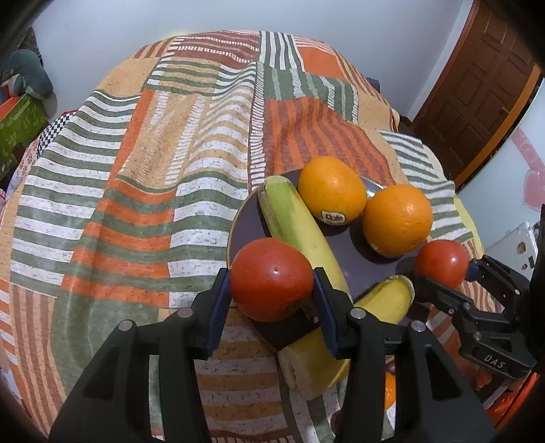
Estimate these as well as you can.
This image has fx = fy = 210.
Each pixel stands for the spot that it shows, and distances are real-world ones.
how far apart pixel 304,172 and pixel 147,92 Approx. 27.6 centimeters
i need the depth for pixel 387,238 Approx. 14.3 centimeters
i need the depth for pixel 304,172 Approx. 16.6 centimeters
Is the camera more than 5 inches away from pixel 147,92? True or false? True
